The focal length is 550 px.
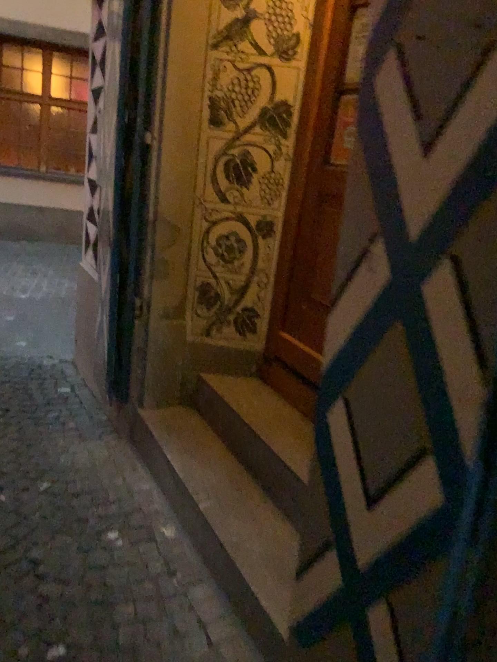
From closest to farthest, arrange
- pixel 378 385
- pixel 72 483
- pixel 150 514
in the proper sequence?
pixel 378 385
pixel 150 514
pixel 72 483

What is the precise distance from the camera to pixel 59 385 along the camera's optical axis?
3479mm

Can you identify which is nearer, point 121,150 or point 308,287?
point 308,287

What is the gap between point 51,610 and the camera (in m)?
1.70

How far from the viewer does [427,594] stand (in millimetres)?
909

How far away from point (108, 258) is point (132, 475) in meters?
1.02

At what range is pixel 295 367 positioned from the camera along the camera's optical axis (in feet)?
8.11

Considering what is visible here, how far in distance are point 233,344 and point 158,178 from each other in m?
0.85

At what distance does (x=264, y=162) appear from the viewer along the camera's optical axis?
2461mm

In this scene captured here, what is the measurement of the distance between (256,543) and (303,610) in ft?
1.22

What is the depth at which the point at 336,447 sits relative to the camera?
1.06 meters

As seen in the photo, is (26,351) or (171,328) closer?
(171,328)

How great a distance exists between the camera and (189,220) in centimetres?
254

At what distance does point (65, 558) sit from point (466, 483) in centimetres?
158

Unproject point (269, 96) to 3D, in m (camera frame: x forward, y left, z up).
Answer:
(2.38, -0.09, 0.98)

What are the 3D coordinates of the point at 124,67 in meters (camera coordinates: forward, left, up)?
(2.46, 0.55, 1.15)

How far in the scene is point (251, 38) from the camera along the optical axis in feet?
7.72

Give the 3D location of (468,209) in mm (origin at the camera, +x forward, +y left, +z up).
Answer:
(769, -309, 160)

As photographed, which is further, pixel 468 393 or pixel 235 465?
pixel 235 465

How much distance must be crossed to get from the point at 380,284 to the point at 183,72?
1.82 m

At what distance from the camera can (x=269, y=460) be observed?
211 centimetres

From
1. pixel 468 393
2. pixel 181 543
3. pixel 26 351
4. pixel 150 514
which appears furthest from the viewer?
pixel 26 351

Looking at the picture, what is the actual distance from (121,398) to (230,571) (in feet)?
3.72
